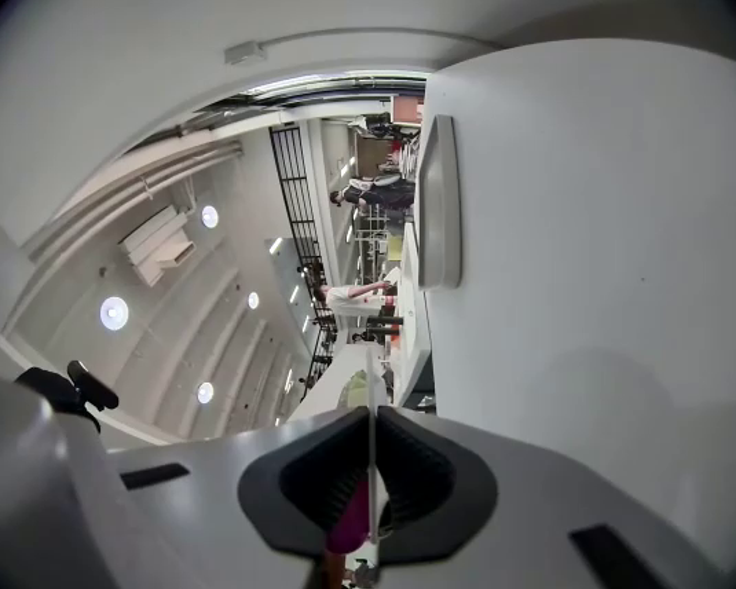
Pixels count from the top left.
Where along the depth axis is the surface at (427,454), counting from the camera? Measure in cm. It's about 6.1 cm away.
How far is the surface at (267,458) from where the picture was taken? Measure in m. The camera is 0.053 m from the surface at (267,458).
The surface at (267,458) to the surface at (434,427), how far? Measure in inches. The distance is about 2.5 in.
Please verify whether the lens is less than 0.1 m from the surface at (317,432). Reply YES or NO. YES
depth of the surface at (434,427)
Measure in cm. Around 7.5 cm.
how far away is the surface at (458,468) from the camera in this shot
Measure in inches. The surface at (458,468) sits about 1.9 in away.
